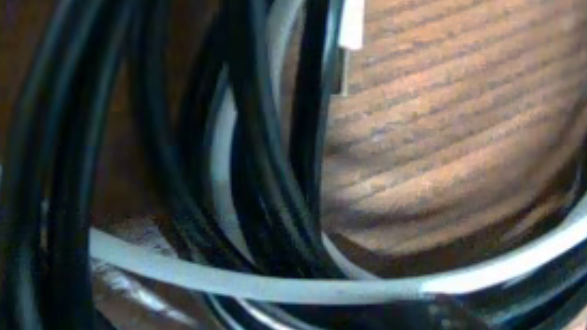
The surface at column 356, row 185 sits 11.9 cm from the camera.
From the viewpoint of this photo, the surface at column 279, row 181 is 9.3 cm away.
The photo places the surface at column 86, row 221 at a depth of 8.0 cm.
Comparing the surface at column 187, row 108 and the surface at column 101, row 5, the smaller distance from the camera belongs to the surface at column 101, row 5.
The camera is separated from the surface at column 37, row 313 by 8.3 cm.
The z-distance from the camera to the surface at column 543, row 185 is 14.0 cm.
